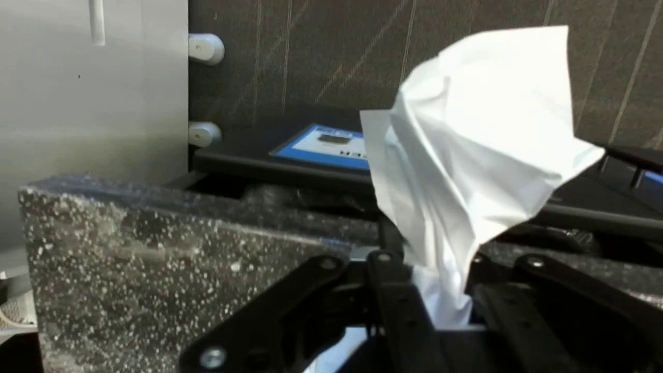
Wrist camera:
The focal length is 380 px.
Prompt: What depth would a depth sensor at the camera report for the spot at pixel (437, 223)?
Response: ~137 mm.

Prompt: Estimate the camera's range to the spot at pixel (621, 29).
Response: ~876 mm.

Prompt: whats closer to the camera the spot at pixel (24, 175) or the spot at pixel (140, 323)
Response: The spot at pixel (140, 323).

Prompt: Straight-line distance, the spot at pixel (140, 323) to the spot at pixel (501, 295)?
Response: ~210 mm.

Prompt: From where this photo was taken, how far away is the spot at pixel (588, 180)?
Response: ~432 mm.

Prompt: Range to the spot at pixel (501, 295)?
Response: ~98 mm.

Prompt: is the spot at pixel (510, 112) further away than 60 mm from cam
Response: Yes.

Prompt: How far are the spot at pixel (24, 175) and the spot at pixel (437, 223) from each other?
Response: ~694 mm.

